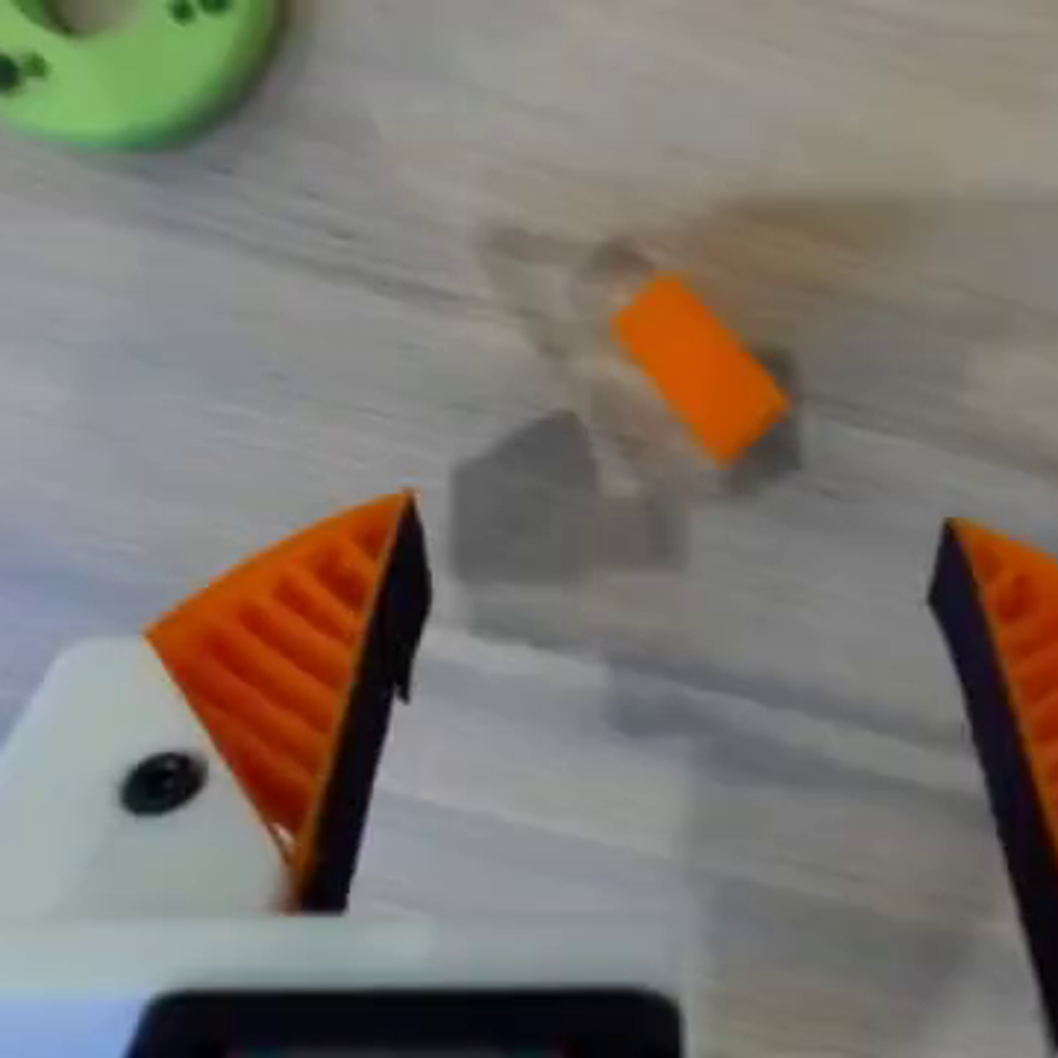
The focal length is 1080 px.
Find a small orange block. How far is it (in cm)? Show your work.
Pixel: (718, 386)
Edges: (665, 393), (734, 333)
Apparent span = sqrt((734 - 665)**2 + (393 - 333)**2) = 91 px
True span ~ 2.1 cm
Distance = focal length * true span / apparent span = 1080 * 2.1 / 91 = 24.9 cm
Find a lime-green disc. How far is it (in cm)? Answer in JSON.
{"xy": [130, 86], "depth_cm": 28.4}
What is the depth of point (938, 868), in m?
0.335
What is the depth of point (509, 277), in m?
0.308
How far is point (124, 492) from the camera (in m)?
0.316
